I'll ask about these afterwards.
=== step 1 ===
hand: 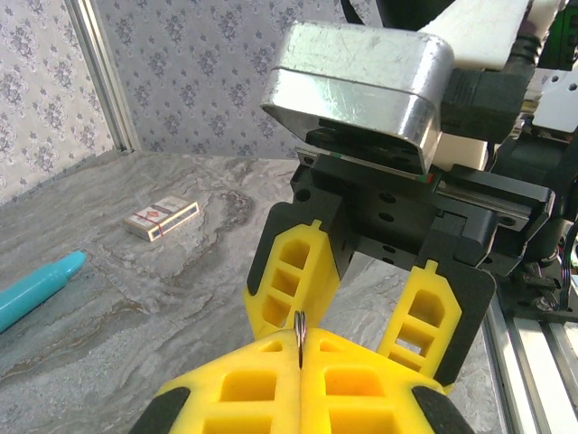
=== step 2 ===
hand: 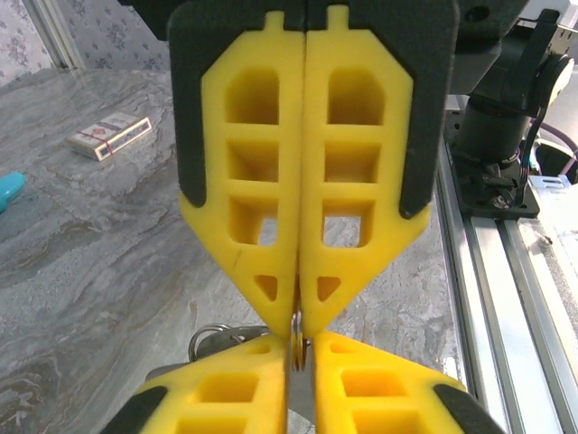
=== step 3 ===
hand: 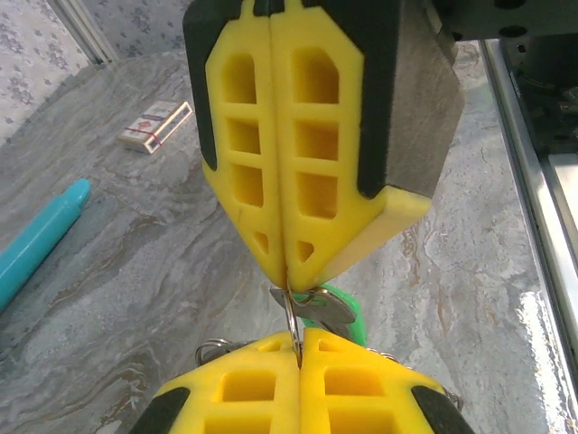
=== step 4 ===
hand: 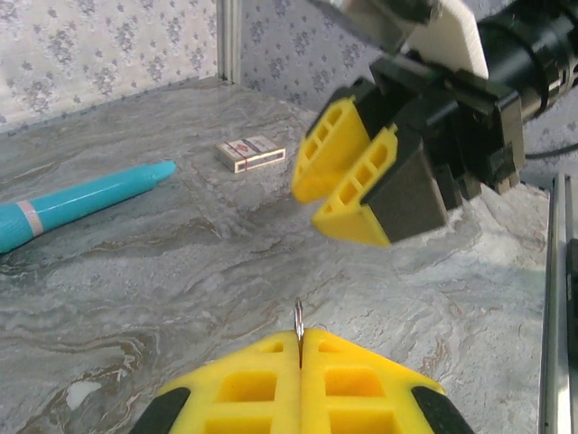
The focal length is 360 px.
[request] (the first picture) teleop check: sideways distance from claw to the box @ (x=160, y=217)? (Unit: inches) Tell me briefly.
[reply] Something like 7.4 inches left.
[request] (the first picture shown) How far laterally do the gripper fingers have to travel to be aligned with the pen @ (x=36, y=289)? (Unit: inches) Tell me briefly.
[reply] Roughly 11.0 inches left for the pen @ (x=36, y=289).
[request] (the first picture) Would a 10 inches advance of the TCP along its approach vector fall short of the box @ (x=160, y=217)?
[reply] yes
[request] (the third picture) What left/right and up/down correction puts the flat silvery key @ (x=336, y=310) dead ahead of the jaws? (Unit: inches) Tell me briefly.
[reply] Slide 0.4 inches right and 0.2 inches up.
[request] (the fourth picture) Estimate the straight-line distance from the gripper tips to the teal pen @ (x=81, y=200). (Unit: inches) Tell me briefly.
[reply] Distance is 14.3 inches.
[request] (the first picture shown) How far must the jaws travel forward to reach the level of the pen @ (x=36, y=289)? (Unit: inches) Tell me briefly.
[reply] 9.2 inches in the pointing direction.
